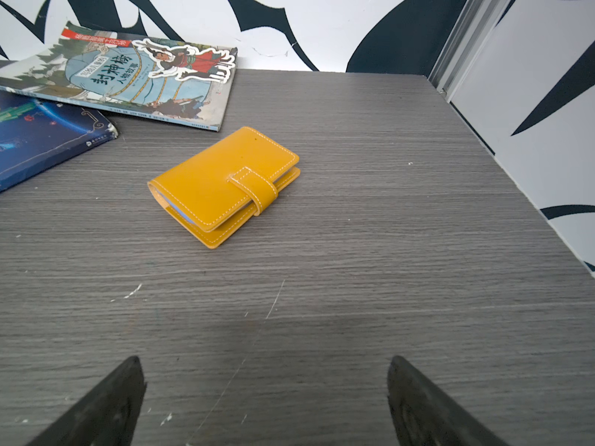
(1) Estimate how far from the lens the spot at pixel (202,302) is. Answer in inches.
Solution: I'd say 6.1 in.
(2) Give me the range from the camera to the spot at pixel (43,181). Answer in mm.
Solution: Somewhere near 189 mm.
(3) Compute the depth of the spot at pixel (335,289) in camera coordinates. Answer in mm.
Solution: Estimated at 176 mm.
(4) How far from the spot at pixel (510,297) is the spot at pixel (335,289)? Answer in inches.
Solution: Best guess: 4.9 in.
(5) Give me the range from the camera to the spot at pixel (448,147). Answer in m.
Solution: 0.300 m or so.
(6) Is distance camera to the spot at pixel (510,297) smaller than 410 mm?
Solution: yes
